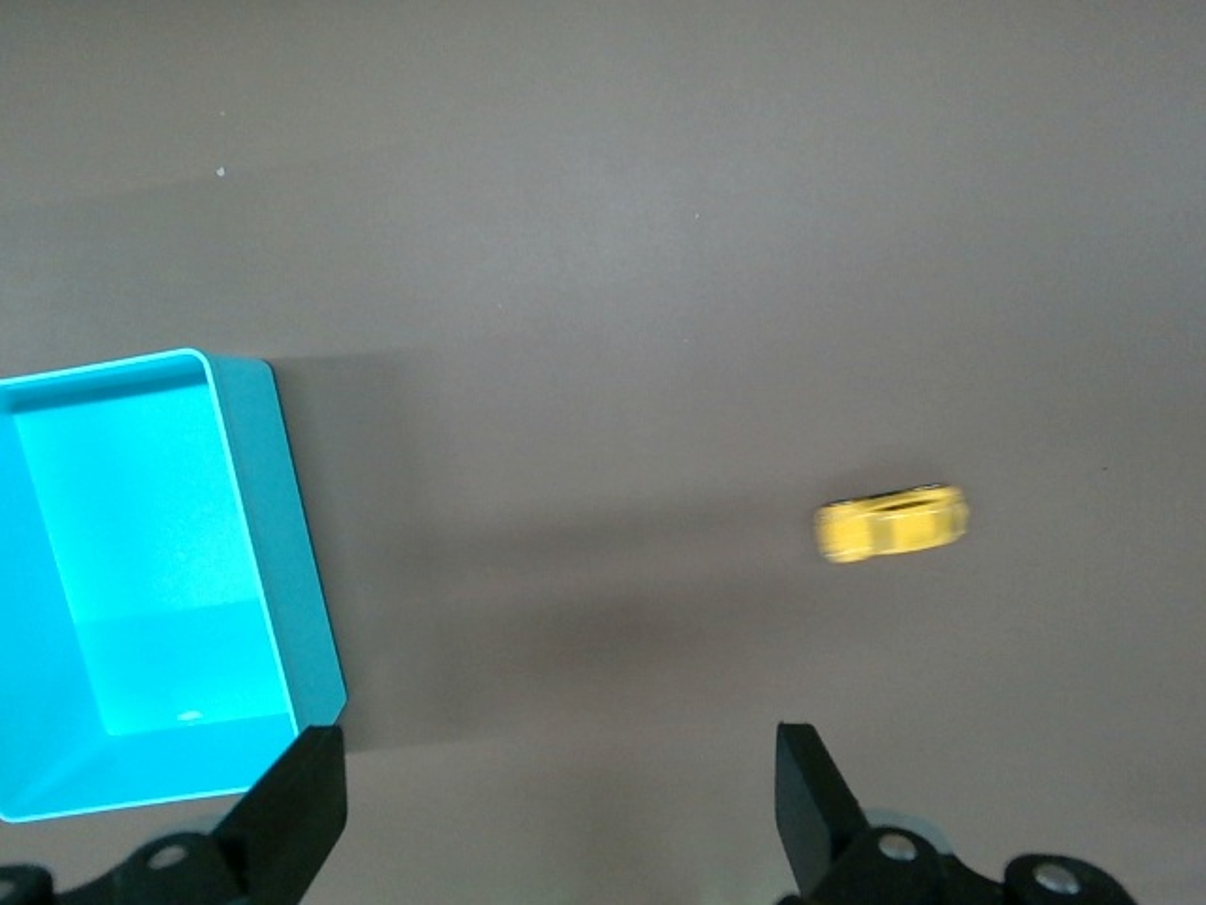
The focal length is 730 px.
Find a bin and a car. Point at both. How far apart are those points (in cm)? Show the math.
Bin: at (285, 547), depth ≈ 55.4 cm
Car: at (890, 528), depth ≈ 56.6 cm
Offset in the image plane ≈ 46.5 cm
Depth offset = 56.6 − 55.4 = 1.2 cm
Straight-line distance = √(offset in the image plane² + depth offset²) = √(46.5² + 1.2²) = 46.5 cm
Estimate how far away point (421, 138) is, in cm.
54.8
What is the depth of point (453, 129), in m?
0.55
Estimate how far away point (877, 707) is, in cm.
61.4
